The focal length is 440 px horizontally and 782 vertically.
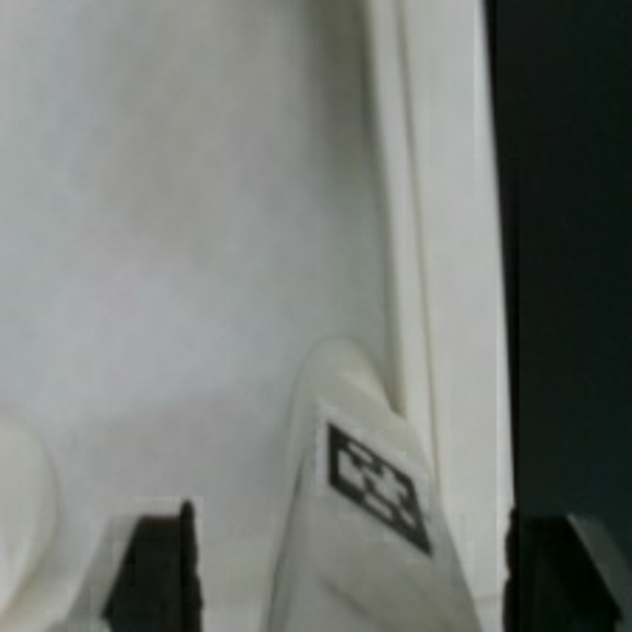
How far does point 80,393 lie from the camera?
15.0 cm

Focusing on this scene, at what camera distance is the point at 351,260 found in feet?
0.481

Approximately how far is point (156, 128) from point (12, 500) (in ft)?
0.273

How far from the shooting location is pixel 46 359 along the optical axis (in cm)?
14.9

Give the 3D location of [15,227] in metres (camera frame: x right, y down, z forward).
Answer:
(-0.098, -0.015, 0.144)

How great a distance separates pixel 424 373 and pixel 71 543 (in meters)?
0.124

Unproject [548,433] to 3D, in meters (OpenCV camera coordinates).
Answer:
(0.079, 0.024, 0.155)

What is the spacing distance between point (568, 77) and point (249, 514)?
0.133 m

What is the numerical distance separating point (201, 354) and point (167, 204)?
30 mm

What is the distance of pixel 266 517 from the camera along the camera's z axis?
0.510ft

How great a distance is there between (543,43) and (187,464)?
140mm

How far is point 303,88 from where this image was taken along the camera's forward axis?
141 millimetres

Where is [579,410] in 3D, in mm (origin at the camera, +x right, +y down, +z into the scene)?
(89, 19, 154)

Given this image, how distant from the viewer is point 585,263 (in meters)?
0.149

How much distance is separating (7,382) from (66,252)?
0.033 meters

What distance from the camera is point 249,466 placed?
0.153 meters

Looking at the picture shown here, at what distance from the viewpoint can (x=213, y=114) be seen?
142 mm

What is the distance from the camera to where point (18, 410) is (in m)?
0.150
